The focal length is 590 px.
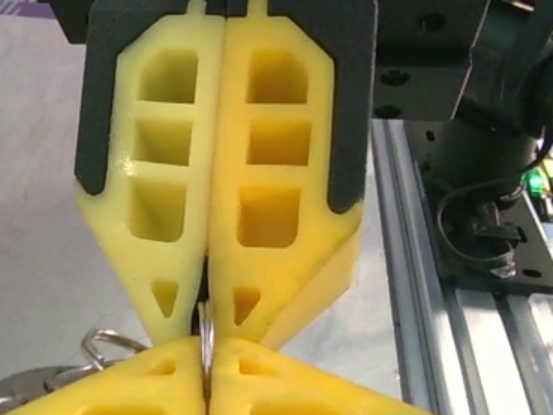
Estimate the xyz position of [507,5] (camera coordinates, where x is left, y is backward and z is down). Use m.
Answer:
(-0.130, -0.341, -0.115)

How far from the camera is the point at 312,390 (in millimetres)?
77

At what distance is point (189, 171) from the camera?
0.324ft

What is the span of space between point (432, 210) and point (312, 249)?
1.083 feet

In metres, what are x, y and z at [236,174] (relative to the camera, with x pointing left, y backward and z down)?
(0.007, -0.098, -0.006)

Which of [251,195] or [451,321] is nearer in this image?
[251,195]

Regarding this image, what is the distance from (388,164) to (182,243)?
38.6 cm

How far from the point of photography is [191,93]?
4.25 inches

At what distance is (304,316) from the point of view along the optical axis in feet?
0.339

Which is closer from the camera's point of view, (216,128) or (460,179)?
(216,128)

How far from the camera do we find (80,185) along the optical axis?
0.100 meters

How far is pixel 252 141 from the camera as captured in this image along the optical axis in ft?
0.330

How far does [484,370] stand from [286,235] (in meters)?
0.261

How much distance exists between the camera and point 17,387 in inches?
11.00

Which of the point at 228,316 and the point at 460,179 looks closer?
the point at 228,316

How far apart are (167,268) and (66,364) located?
0.230m

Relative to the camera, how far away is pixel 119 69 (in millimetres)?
101
